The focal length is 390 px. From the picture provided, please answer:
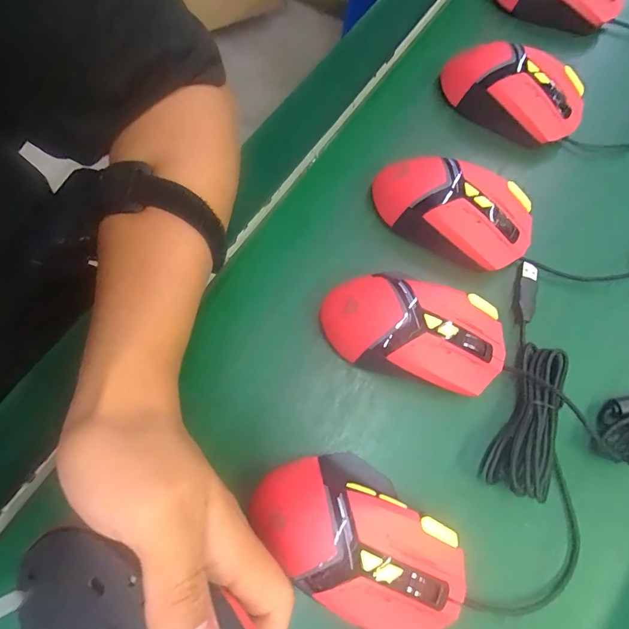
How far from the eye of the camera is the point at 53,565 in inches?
6.62

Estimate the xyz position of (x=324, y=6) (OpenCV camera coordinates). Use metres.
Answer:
(0.047, -1.389, 1.783)

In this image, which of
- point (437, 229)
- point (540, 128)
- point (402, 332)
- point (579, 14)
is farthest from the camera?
point (579, 14)

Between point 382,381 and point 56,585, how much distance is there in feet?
0.653

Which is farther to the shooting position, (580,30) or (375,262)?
(580,30)

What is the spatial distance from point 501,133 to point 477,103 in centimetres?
3.8

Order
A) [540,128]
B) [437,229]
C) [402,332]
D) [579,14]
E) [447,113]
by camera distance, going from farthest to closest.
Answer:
[579,14] → [447,113] → [540,128] → [437,229] → [402,332]

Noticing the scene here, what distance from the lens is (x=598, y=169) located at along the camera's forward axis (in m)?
0.348

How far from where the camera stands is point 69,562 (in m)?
0.167

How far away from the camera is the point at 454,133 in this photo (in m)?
0.382

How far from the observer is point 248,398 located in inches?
10.64

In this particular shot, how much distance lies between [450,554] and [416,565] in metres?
0.022

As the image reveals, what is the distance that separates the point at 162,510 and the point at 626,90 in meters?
0.589

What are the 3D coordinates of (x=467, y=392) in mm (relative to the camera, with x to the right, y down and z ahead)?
(99, 50, 254)

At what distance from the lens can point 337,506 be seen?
0.684ft

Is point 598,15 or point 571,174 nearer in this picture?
point 571,174

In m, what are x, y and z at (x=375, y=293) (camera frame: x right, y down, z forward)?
(0.040, -0.013, 0.257)

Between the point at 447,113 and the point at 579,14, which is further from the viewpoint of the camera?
the point at 579,14

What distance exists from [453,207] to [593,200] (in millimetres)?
195

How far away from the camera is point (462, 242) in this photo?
0.284m

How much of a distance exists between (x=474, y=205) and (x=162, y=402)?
0.239m

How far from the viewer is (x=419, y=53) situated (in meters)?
0.398

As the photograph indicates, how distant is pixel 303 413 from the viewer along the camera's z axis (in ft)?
0.868
